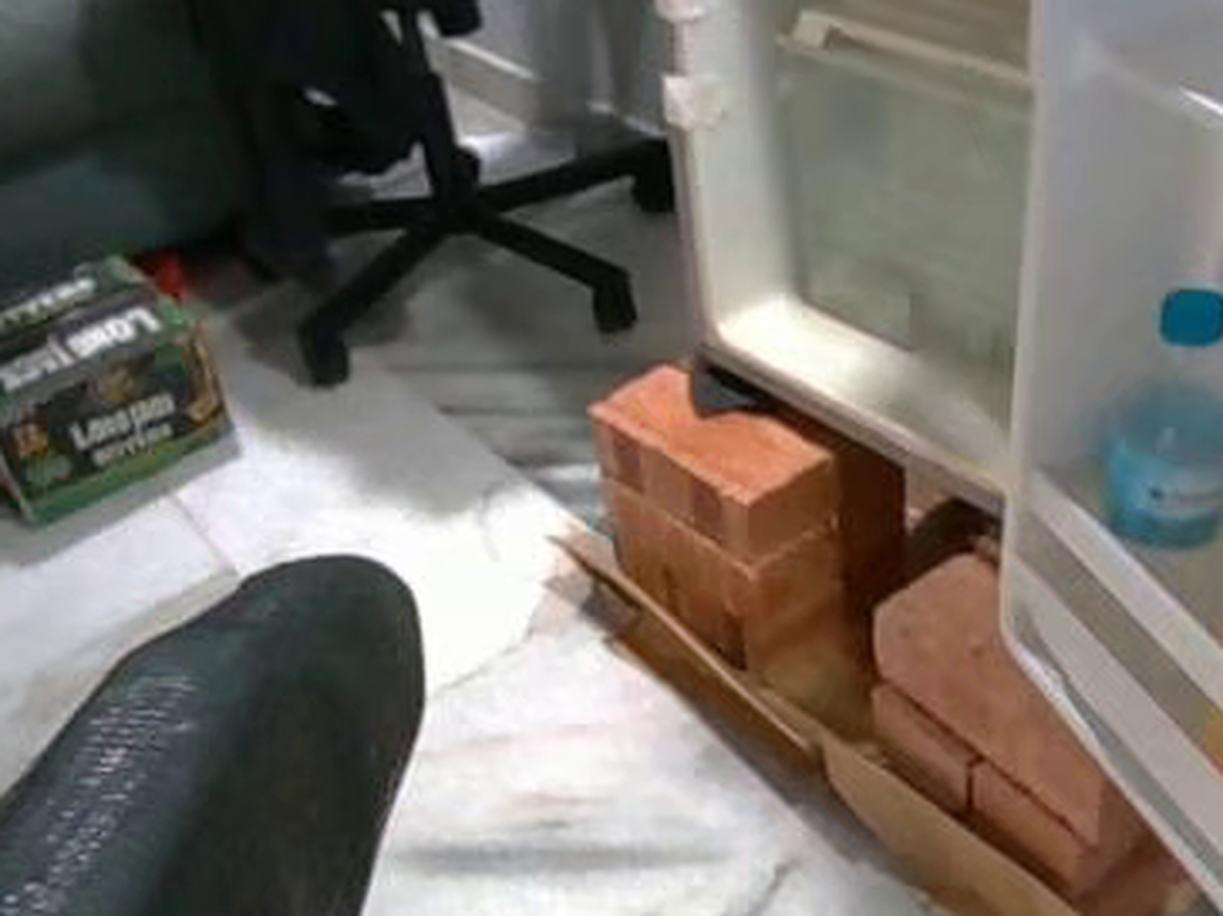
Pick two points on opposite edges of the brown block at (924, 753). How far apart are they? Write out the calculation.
True size ≈ 8.7 cm
Edge pixels: (873, 711), (969, 790)
Size in pixels = √((969 − 873)² + (790 − 711)²) = 124 px
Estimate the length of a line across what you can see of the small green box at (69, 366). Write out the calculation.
True size ≈ 22.2 cm
Edge pixels: (32, 289), (125, 484)
Size in pixels = √((125 − 32)² + (484 − 289)²) = 216 px
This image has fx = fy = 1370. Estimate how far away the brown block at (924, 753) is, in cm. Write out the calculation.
Distance from the camera = focal length × true size ÷ size in pixels = 1370 × 8.7 ÷ 124 = 96.1 cm
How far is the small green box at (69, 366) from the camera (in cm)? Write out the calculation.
Distance from the camera = focal length × true size ÷ size in pixels = 1370 × 22.2 ÷ 216 = 140.8 cm
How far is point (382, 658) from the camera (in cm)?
9.3
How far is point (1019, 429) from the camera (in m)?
0.659
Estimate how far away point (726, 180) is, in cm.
101.1
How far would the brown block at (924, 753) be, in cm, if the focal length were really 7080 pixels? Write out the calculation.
Distance from the camera = focal length × true size ÷ size in pixels = 7080 × 8.7 ÷ 124 = 496.7 cm
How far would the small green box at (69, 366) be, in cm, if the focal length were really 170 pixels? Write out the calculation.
Distance from the camera = focal length × true size ÷ size in pixels = 170 × 22.2 ÷ 216 = 17.5 cm
